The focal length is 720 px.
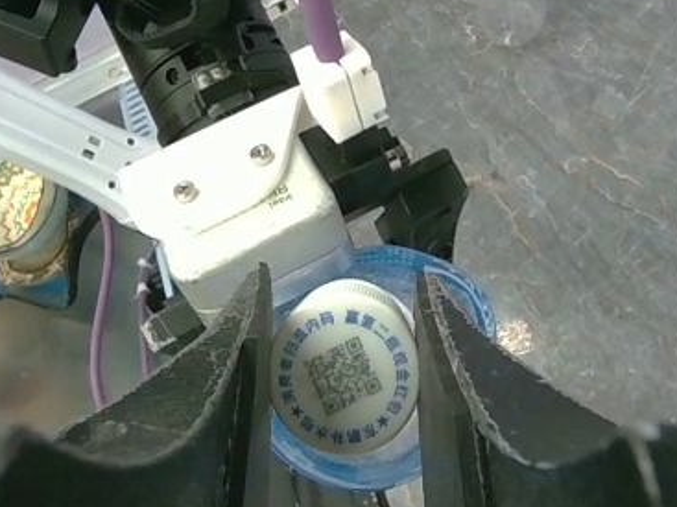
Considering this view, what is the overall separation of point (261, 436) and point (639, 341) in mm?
517

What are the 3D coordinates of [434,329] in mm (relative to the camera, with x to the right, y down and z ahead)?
(15, 11, 111)

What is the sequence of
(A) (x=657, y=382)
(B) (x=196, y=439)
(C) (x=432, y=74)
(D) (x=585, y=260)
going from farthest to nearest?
(C) (x=432, y=74) > (D) (x=585, y=260) > (A) (x=657, y=382) > (B) (x=196, y=439)

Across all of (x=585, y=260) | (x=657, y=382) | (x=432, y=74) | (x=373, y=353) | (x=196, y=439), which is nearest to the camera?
(x=196, y=439)

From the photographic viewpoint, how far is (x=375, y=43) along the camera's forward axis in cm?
71.4

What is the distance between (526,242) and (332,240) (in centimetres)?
45.5

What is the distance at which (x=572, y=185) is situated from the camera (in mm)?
603

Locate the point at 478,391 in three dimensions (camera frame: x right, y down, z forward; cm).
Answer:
(1.7, 1.6, 8.7)

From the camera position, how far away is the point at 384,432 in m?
0.131

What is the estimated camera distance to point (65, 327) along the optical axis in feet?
2.342

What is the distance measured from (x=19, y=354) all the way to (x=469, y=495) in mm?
730

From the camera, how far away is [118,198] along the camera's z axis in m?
0.511

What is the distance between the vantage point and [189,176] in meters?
0.174

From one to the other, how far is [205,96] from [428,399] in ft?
0.560

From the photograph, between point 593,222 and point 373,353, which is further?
point 593,222

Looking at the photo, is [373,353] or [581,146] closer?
[373,353]

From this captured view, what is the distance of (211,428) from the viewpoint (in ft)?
0.257

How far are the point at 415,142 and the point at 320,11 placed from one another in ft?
1.702

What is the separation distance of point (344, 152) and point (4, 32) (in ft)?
0.500

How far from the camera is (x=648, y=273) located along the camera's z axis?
56.1cm

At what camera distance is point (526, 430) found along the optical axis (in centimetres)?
7.3

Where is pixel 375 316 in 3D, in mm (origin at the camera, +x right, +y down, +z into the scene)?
(7, 11, 130)

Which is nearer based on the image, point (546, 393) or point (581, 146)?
point (546, 393)
